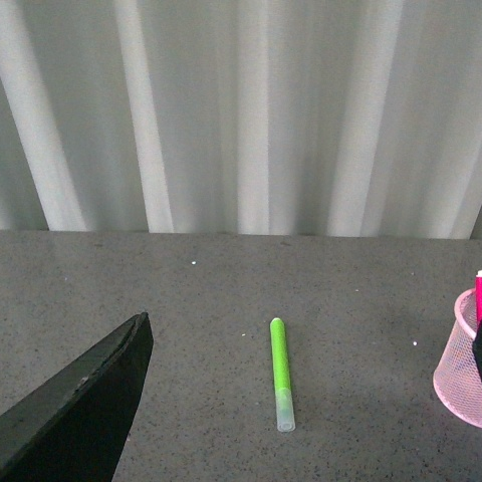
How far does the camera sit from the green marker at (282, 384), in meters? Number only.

0.391

